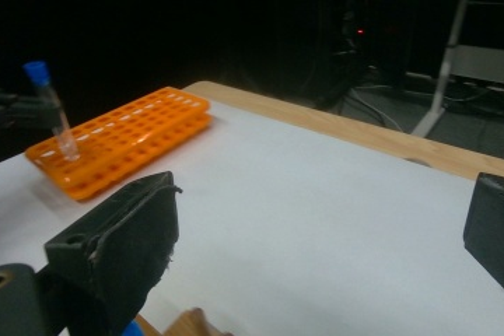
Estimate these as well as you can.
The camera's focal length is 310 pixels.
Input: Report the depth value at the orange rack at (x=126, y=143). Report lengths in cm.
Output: about 41.8 cm
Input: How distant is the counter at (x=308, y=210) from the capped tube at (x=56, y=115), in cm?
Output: about 29.6 cm
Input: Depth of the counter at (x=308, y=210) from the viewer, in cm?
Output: about 36.5 cm
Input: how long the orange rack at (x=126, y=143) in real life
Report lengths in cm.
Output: about 23.4 cm
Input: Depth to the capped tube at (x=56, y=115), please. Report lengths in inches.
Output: about 12.7 in
